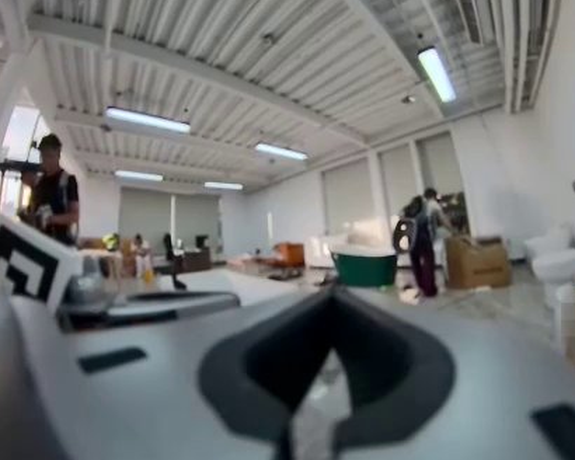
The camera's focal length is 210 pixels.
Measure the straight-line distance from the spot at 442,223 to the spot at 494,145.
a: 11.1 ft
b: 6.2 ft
b: 6.2 ft
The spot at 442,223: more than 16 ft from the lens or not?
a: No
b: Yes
a: No
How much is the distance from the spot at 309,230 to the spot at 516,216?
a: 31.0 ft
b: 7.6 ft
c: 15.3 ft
c: 15.3 ft
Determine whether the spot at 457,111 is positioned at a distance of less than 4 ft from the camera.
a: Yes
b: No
b: No
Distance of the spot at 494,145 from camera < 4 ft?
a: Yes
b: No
b: No
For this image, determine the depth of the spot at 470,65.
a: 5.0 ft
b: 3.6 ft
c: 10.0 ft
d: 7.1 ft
a: 5.0 ft
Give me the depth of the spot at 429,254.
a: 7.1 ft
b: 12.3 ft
a: 7.1 ft
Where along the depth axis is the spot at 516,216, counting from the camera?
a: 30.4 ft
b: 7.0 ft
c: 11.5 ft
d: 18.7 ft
b: 7.0 ft
